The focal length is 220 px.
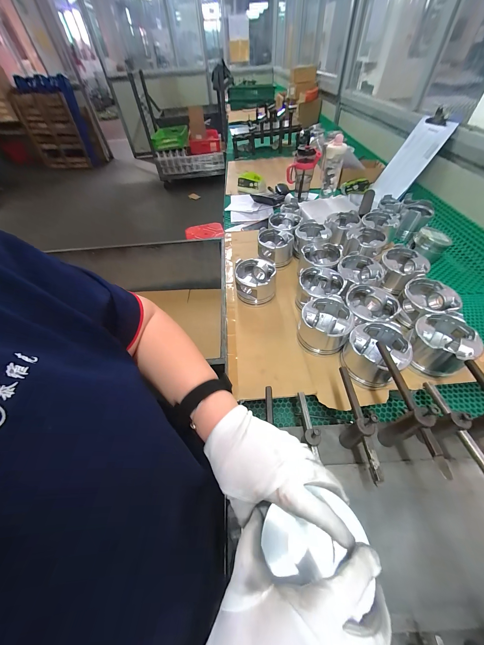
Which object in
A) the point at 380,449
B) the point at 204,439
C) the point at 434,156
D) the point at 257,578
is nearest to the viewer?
the point at 257,578

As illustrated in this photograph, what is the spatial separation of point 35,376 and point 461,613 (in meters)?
0.471

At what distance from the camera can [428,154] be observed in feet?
3.058

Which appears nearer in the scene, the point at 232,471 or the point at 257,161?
the point at 232,471

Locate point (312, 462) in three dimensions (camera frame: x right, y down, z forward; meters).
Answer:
(0.078, 0.156, 0.247)

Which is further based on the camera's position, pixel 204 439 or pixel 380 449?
pixel 380 449

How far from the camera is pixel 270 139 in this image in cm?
181.4

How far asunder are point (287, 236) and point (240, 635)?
70.8 centimetres

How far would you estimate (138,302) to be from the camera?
0.316m

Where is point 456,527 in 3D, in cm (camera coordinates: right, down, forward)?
(26.8, 25.6, 27.7)

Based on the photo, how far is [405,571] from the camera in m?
0.256

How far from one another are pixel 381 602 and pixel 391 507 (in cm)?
14.0

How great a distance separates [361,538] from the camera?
20.9 centimetres

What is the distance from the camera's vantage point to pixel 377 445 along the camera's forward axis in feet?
1.154

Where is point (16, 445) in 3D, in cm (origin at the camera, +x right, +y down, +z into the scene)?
(-12.9, 7.1, 12.7)

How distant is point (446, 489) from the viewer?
0.990ft

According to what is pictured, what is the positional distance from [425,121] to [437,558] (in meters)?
1.503

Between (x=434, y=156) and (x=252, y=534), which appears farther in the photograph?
(x=434, y=156)

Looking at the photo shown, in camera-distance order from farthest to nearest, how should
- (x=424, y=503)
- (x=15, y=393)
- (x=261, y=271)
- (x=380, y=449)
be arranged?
(x=261, y=271) → (x=380, y=449) → (x=424, y=503) → (x=15, y=393)

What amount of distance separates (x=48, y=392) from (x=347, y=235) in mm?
725

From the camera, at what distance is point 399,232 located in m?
0.903

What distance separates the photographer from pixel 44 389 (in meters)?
0.146
